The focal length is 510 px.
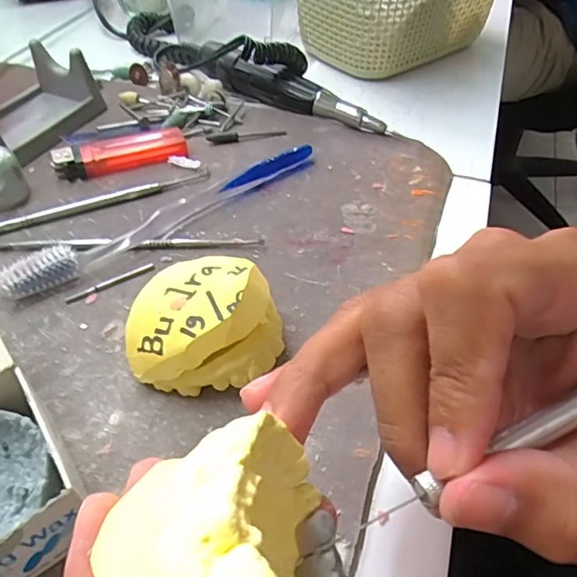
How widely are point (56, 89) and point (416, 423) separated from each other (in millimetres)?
353

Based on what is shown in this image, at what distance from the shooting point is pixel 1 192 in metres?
0.287

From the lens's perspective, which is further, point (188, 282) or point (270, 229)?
point (270, 229)

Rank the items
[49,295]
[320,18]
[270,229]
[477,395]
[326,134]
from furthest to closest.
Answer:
[320,18]
[326,134]
[270,229]
[49,295]
[477,395]

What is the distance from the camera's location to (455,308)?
111 mm

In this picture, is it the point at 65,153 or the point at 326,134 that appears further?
the point at 326,134

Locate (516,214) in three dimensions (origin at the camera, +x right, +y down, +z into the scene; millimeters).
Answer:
(671, -219, 1508)

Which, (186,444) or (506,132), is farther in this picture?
(506,132)

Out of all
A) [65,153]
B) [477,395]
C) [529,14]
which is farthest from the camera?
[529,14]

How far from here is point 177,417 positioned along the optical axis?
0.660 ft

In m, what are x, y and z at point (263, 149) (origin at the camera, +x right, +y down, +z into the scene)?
(-0.017, -0.091, 0.335)

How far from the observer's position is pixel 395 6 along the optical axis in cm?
35.5

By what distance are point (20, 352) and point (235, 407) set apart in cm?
9.8

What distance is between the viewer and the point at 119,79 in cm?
40.2

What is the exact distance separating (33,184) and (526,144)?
143.8 centimetres

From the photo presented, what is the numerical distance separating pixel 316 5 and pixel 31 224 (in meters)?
0.267

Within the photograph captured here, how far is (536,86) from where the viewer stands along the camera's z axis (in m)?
1.095

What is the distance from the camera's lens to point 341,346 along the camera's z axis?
5.28 inches

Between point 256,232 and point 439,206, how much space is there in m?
0.108

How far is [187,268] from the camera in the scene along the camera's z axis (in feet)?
0.706

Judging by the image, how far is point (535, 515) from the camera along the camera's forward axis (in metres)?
0.108

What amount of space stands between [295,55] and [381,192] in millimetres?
128

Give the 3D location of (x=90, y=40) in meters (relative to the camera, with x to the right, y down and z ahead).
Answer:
(-0.183, -0.229, 0.474)
